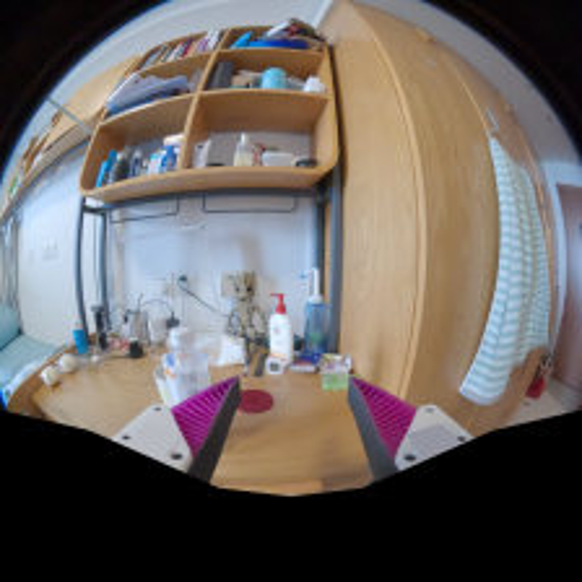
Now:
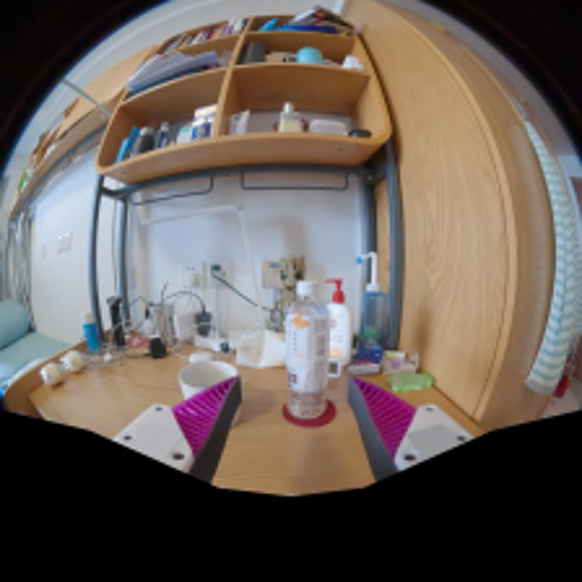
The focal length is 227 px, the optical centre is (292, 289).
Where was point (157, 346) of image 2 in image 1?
[135, 348]
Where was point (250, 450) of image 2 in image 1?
hidden
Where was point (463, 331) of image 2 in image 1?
[381, 342]
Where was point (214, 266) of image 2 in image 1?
[181, 277]
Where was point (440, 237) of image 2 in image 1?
[367, 261]
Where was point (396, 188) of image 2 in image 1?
[338, 211]
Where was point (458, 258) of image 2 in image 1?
[379, 281]
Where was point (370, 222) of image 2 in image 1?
[318, 238]
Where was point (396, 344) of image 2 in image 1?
[336, 347]
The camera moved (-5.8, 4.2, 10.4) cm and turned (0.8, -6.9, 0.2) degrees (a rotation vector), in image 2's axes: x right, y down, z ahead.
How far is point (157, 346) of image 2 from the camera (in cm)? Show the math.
Match in image 1: (135, 348)
Lens distortion: too large to triangulate
Depth by eye: about 50.6 cm
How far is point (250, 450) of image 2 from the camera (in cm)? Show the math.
Match in image 1: hidden, so can't triangulate
Depth by eye: about 24.1 cm
